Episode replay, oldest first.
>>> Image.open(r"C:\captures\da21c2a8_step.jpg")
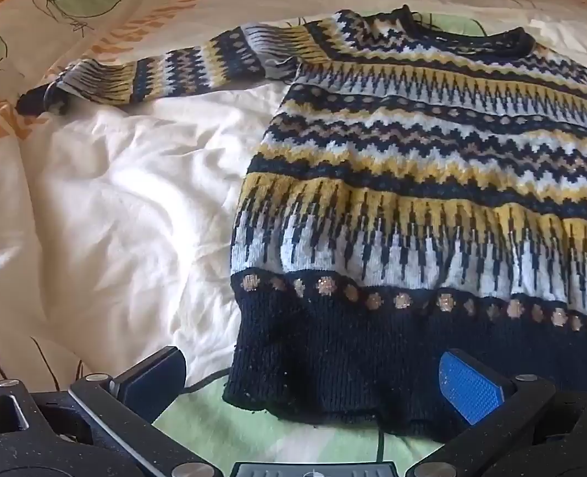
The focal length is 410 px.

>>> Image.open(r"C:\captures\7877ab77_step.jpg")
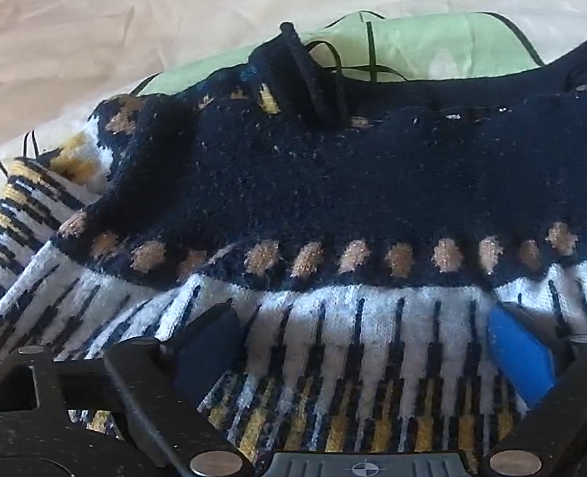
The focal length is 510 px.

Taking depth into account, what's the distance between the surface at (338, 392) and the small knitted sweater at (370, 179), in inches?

2.9 inches

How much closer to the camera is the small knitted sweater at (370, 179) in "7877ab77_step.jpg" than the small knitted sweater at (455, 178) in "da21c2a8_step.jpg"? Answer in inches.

4.5 inches

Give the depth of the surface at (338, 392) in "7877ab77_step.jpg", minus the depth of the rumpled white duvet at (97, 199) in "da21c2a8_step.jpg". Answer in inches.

-6.2 inches

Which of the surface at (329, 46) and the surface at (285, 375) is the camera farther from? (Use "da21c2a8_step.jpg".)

the surface at (329, 46)

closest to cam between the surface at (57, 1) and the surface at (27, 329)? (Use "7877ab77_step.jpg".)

the surface at (27, 329)

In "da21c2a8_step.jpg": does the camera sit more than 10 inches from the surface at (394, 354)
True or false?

false

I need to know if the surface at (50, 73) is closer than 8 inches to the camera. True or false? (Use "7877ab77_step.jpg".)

false

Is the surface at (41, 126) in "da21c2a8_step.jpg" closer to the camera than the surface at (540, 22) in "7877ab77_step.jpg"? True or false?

false

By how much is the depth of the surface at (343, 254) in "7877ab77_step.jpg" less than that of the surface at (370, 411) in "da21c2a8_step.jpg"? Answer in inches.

1.0 inches

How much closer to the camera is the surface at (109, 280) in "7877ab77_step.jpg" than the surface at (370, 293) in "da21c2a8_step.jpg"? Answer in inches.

2.5 inches

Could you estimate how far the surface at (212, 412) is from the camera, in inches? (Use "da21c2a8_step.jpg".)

7.5 inches

